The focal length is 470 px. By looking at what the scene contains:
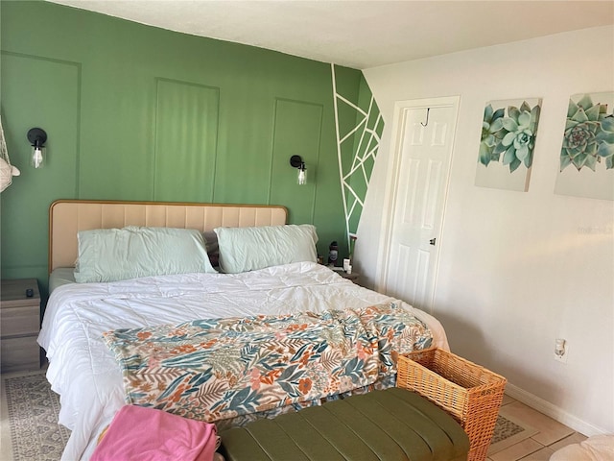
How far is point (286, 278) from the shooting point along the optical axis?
3.49 m

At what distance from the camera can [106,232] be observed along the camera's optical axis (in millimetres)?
3180

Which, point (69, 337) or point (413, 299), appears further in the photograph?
point (413, 299)

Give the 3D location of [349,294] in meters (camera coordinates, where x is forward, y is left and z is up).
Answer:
(3.23, -0.30, -0.44)

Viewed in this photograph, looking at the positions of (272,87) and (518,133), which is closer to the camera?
(518,133)

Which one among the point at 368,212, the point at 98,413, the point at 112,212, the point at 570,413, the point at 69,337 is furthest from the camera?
the point at 368,212

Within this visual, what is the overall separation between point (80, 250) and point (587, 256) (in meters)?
3.21

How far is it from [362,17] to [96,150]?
2075 millimetres

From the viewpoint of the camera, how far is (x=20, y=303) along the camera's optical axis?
9.43 ft

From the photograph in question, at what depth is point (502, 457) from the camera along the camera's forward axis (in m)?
2.52

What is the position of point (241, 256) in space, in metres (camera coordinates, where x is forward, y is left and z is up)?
(3.57, 0.50, -0.20)

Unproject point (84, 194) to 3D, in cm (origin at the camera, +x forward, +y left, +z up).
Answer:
(339, 162, 26)

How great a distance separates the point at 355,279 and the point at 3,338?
108 inches

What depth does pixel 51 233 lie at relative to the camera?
10.7ft

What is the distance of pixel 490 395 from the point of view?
2.22m

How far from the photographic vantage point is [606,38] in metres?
2.69

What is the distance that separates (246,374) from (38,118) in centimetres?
238

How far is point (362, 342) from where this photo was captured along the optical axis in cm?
238

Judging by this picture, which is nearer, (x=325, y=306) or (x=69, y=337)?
(x=69, y=337)

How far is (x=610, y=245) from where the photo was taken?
270 cm

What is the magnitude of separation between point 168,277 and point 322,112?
214 centimetres

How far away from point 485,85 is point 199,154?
2.26 metres

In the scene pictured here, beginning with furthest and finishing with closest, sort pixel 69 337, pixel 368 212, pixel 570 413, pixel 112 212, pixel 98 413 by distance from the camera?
pixel 368 212 → pixel 112 212 → pixel 570 413 → pixel 69 337 → pixel 98 413
